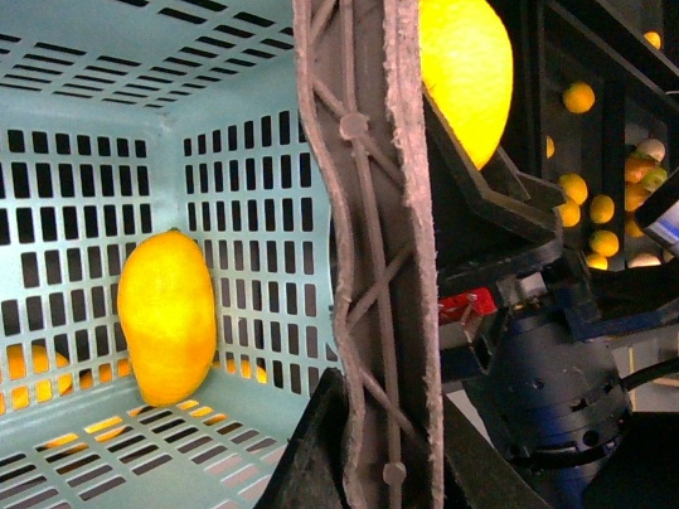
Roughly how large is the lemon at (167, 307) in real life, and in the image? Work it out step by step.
Physical size ≈ 10.9 cm
Edges: (150, 237), (189, 396)
Apparent size = √((189 − 150)² + (396 − 237)²) = 164 px
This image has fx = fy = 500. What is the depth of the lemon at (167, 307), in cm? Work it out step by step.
Distance from the camera = focal length × physical size ÷ apparent size = 500 × 10.9 ÷ 164 = 33.2 cm
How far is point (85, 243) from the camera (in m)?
0.317
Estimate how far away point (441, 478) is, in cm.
6.8
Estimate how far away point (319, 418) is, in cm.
7.8
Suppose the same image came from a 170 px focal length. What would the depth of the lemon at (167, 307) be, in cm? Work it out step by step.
Distance from the camera = focal length × physical size ÷ apparent size = 170 × 10.9 ÷ 164 = 11.3 cm
